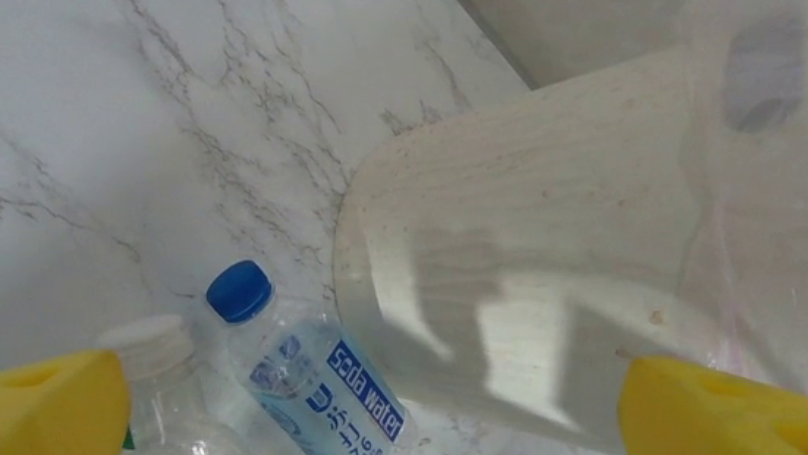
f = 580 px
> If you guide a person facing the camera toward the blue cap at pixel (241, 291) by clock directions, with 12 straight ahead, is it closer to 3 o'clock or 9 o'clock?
3 o'clock.
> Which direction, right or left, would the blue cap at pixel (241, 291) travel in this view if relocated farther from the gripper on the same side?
Left.
